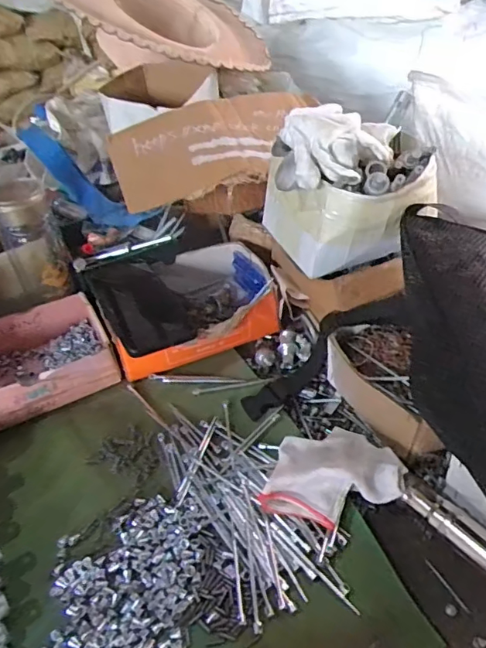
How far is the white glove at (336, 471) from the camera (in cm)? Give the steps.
Endpoints: (259, 496), (401, 495)
Physical size ~ 12.1 cm
Apparent size = sqrt((401 - 259)**2 + (496 - 495)**2) = 142 px
Focal length ~ 510 px
Depth = focal length * physical size / apparent size = 510 * 12.1 / 142 = 43.5 cm
